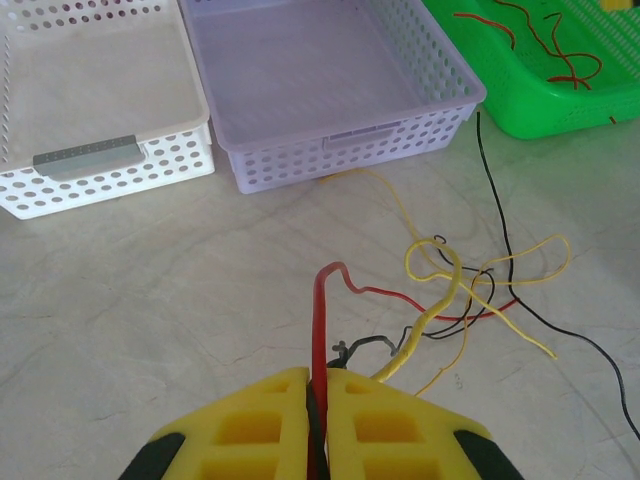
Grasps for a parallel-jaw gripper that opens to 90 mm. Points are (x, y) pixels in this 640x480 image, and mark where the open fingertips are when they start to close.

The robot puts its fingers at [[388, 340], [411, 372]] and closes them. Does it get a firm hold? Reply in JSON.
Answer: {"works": true}

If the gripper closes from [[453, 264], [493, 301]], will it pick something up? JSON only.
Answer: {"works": false, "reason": "slips"}

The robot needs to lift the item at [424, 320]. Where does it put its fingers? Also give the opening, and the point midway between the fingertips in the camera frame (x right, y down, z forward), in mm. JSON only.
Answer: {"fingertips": [[407, 309], [437, 332]], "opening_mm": 31, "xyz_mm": [93, 69, 336]}

